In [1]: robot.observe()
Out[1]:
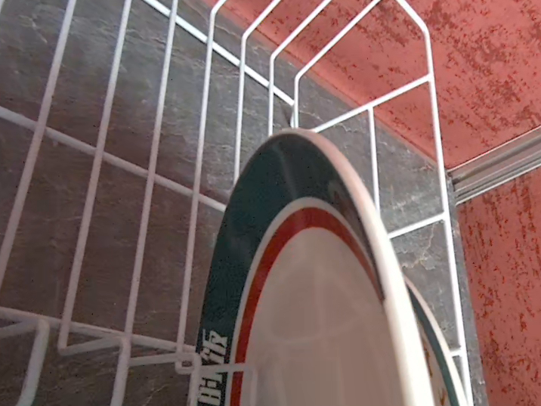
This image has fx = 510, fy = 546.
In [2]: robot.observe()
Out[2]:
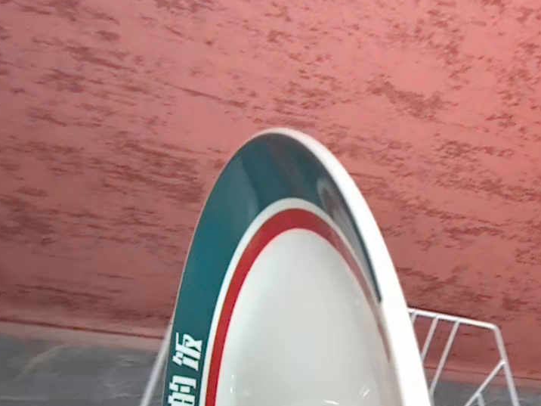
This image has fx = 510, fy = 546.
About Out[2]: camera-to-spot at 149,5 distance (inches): 16.9
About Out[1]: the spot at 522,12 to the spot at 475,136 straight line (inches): 7.6
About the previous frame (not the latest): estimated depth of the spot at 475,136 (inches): 23.7
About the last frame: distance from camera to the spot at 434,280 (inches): 21.9
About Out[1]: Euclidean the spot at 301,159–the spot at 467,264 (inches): 22.0
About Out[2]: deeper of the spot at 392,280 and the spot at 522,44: spot at 522,44
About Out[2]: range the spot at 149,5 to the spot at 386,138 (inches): 8.1
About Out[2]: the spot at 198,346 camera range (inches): 9.4
